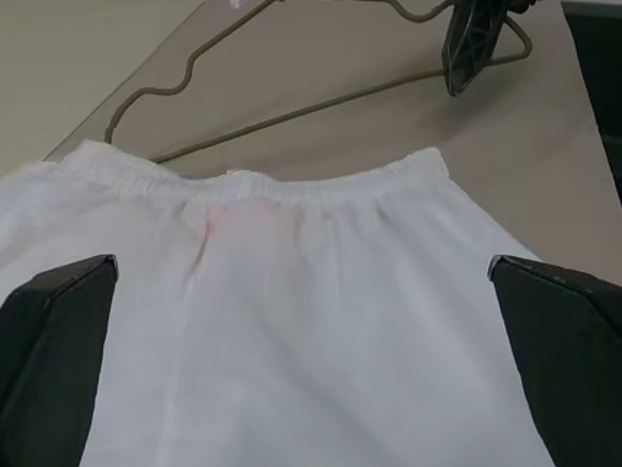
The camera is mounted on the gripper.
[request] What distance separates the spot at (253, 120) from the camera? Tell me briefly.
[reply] The camera is 17.4 in from the spot at (253, 120).
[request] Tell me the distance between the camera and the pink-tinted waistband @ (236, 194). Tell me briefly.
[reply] The depth is 14.2 in.
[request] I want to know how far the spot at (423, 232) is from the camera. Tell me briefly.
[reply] Looks like 12.5 in.
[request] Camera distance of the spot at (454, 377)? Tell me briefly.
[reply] 9.7 in or so.
